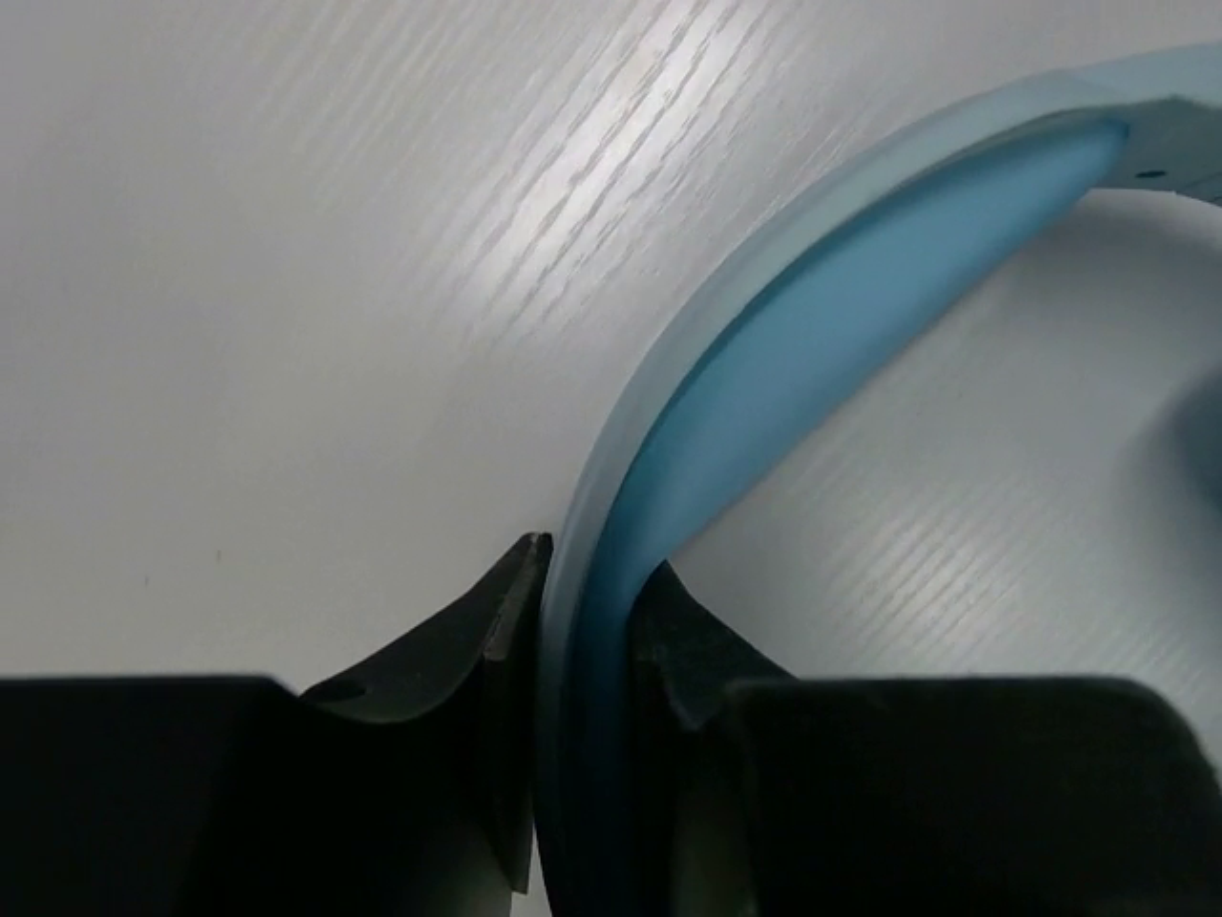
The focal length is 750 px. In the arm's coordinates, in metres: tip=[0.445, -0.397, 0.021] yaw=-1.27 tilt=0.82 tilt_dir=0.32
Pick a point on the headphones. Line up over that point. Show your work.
Headphones: pixel (875, 249)
Where the gripper would land: (587, 550)
Gap right in the picture ≈ 0.041 m
Gap up in the picture ≈ 0.049 m
Picture right, in the arm's axes = (cos(yaw), sin(yaw)) = (cos(-1.27), sin(-1.27)) = (0.296, -0.955)
Picture up, in the arm's axes = (-sin(yaw), cos(yaw)) = (0.955, 0.296)
Move = gap right * picture right + gap up * picture up = 0.041 * (0.296, -0.955) + 0.049 * (0.955, 0.296) = (0.059, -0.025) m
New position = tip + move = (0.445, -0.397) + (0.059, -0.025) = (0.504, -0.422) m
Distance to move = sqrt(0.059^2 + (-0.025)^2) = 0.064 m
Lined up before the move (within 0.02 m)? 0.064 >= 0.02, so no
